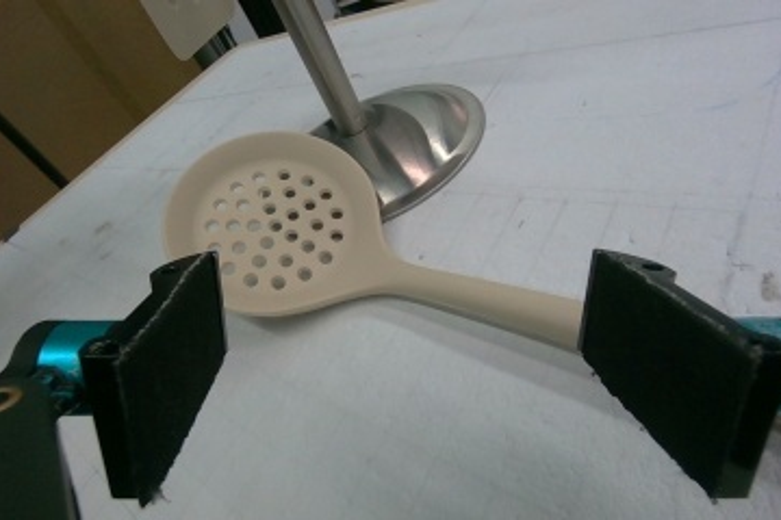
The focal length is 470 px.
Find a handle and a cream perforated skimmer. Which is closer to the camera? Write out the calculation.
Handle: at (530, 313), depth ≈ 15.3 cm
Cream perforated skimmer: at (274, 204), depth ≈ 23.5 cm
Compare the depths: 15.3 < 23.5
Closer: handle
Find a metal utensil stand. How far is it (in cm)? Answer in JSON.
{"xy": [408, 133], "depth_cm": 26.1}
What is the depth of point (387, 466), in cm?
14.8
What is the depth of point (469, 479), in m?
0.14
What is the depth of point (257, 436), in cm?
17.8
